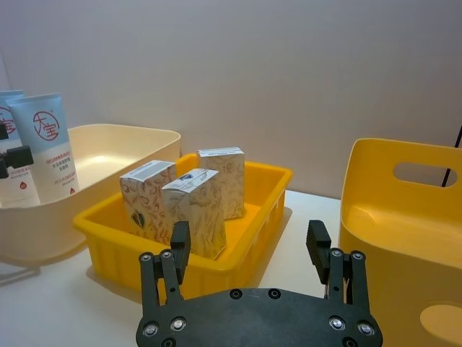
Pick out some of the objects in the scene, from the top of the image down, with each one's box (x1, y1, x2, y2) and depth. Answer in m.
blue white squeeze tube: [0, 90, 40, 208], 0.408 m
blue white squeeze tube: [8, 94, 79, 204], 0.352 m
beige plastic basket: [0, 124, 180, 263], 0.642 m
yellow plastic tray: [339, 139, 462, 347], 0.401 m
small patterned box: [197, 147, 245, 220], 0.386 m
yellow plastic tray: [74, 154, 292, 298], 0.274 m
small patterned box: [120, 160, 176, 245], 0.301 m
small patterned box: [162, 168, 226, 259], 0.281 m

